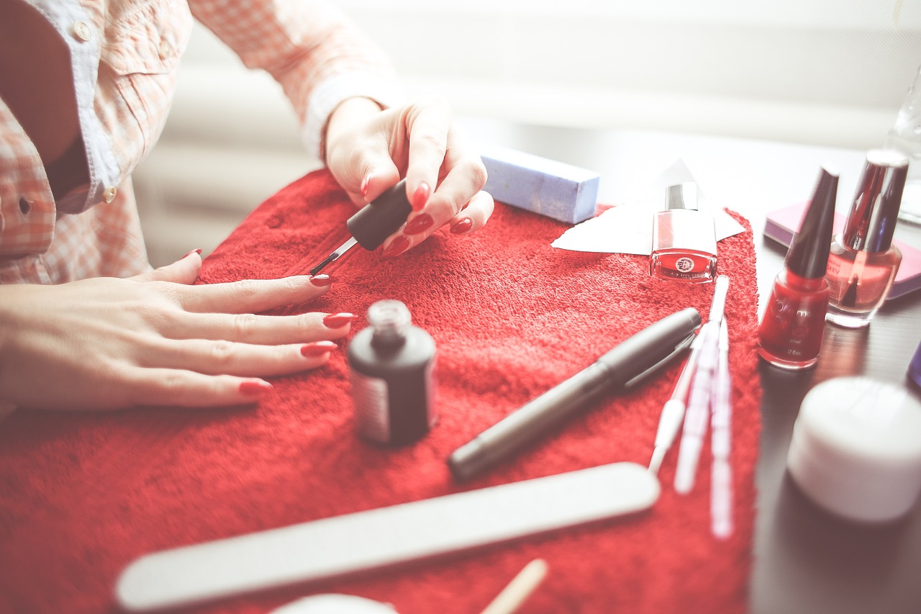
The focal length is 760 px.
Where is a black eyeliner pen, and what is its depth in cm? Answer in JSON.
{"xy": [578, 391], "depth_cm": 27.7}
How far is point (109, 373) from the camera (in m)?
0.29
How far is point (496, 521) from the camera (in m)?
0.23
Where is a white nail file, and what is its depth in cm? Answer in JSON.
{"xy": [384, 537], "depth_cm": 22.8}
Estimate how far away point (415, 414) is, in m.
0.26
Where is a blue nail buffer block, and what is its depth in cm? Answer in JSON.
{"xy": [541, 184], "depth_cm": 40.7}
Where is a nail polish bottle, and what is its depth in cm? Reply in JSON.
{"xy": [802, 286], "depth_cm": 29.5}
